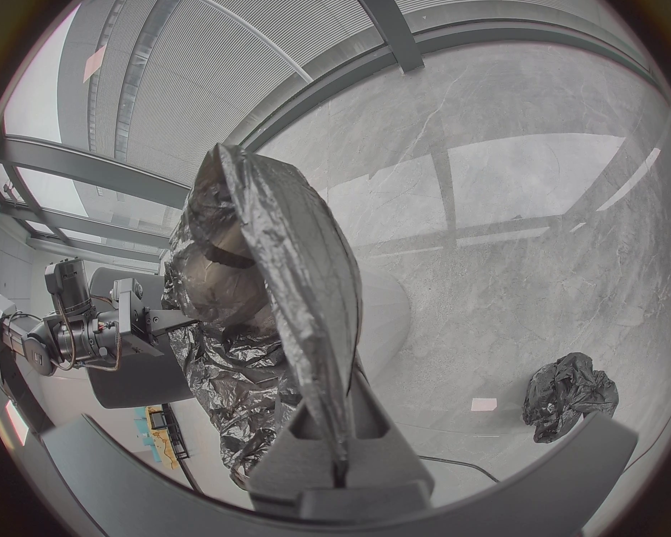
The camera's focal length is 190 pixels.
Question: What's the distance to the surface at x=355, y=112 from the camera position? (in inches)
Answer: I'd estimate 16.7 in.

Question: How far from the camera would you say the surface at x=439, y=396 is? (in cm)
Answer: Roughly 24.3 cm from the viewpoint.

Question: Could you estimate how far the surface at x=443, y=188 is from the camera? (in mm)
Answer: Close to 285 mm.

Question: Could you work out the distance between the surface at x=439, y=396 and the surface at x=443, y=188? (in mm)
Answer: Straight line: 355 mm.

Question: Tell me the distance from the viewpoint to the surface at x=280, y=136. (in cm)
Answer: 63.5 cm, roughly.

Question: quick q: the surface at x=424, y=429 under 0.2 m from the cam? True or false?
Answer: false

